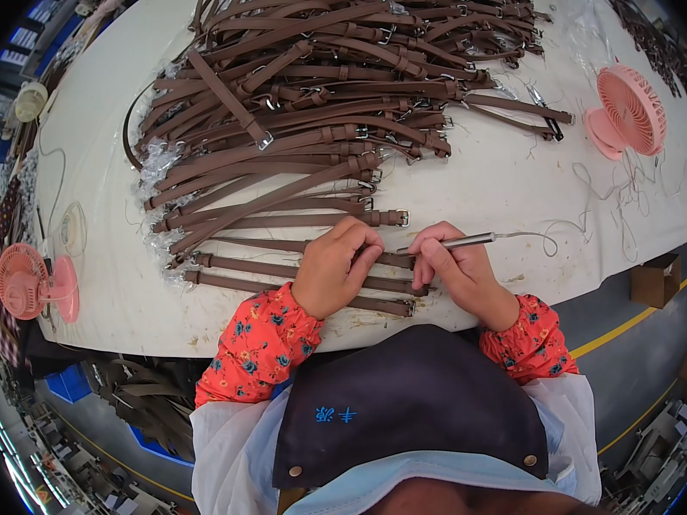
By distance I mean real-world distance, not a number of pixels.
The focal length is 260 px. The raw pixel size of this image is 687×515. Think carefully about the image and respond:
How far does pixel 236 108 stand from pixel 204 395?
36.4 cm

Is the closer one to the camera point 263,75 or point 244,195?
point 263,75

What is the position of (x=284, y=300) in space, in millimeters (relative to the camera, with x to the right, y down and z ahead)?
(-65, 47, 284)

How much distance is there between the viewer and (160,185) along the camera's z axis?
0.329 meters

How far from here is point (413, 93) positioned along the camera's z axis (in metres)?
0.276

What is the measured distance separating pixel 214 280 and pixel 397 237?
0.265 m

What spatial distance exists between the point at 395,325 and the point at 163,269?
363 millimetres

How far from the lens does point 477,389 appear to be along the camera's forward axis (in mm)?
210

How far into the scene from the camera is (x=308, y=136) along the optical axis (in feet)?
0.934

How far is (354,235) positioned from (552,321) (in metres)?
0.272

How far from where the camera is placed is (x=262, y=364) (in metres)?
0.269

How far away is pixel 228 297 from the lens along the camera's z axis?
1.170ft

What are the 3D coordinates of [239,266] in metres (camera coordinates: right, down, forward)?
(-0.147, 0.012, 0.353)

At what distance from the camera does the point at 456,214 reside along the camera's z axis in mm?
318

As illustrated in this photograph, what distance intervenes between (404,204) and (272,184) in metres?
0.176

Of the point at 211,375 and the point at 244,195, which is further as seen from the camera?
the point at 244,195

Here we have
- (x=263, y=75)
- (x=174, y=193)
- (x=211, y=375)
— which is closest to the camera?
(x=263, y=75)

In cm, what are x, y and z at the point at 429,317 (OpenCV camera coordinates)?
(11.3, 7.9, 32.5)

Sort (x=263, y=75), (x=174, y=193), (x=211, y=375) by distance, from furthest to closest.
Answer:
(x=174, y=193), (x=211, y=375), (x=263, y=75)

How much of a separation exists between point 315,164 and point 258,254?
5.63 inches

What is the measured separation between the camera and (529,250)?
305 millimetres

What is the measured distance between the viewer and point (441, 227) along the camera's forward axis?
24.8 centimetres

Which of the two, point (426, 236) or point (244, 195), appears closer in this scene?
point (426, 236)
